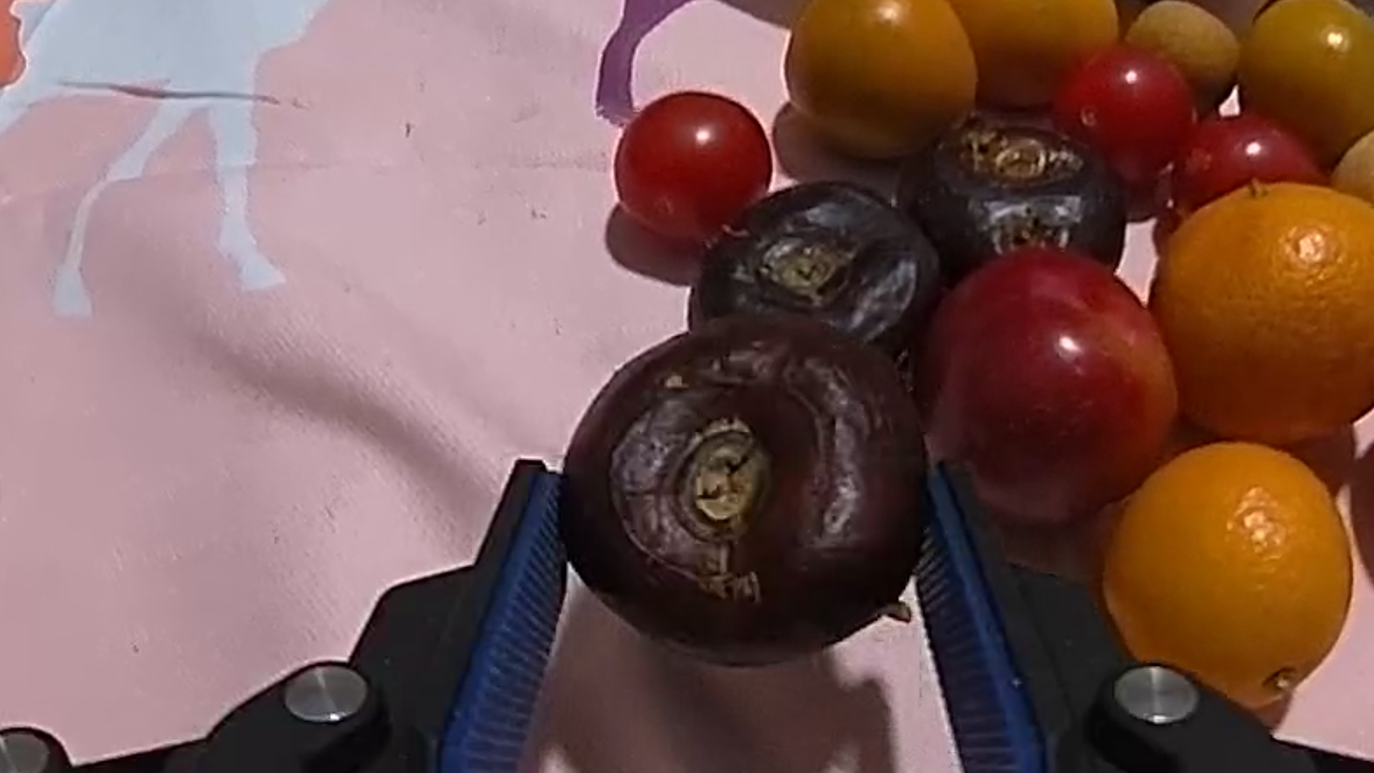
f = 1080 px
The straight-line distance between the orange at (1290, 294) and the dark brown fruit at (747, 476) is 9cm.
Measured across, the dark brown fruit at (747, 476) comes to 4cm.
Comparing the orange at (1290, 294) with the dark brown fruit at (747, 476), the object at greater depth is the orange.
